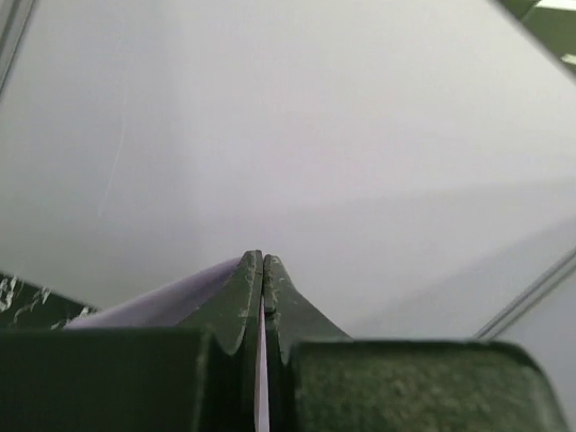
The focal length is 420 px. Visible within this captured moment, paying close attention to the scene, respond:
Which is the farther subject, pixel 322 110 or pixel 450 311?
pixel 450 311

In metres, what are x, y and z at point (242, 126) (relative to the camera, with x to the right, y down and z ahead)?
(-0.082, -0.159, 0.729)

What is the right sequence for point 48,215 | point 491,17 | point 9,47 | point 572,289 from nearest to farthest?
point 9,47
point 491,17
point 48,215
point 572,289

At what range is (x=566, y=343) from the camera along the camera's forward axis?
93.2cm

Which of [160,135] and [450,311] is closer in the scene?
[160,135]

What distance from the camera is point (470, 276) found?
98.6 centimetres

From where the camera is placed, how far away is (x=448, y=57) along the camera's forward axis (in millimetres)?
712

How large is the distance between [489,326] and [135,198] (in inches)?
35.78

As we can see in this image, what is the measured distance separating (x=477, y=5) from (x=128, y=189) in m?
0.677

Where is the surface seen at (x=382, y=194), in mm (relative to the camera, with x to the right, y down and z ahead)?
(188, -44, 839)

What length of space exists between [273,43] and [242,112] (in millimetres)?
125

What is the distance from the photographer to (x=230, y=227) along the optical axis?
83.4cm

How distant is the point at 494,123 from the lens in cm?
78.8

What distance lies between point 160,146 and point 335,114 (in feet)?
1.043

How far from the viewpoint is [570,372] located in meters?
0.901

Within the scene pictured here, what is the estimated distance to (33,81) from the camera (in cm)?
64.5

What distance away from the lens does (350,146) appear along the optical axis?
776 millimetres

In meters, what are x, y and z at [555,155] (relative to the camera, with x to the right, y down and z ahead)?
(0.532, -0.121, 0.841)

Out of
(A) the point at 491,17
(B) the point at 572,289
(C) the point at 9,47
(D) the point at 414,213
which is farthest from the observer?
(B) the point at 572,289

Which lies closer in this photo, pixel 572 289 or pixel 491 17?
pixel 491 17

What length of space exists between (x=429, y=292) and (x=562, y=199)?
1.128 ft

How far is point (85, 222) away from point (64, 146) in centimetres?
15.9

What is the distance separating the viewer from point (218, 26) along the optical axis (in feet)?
2.098
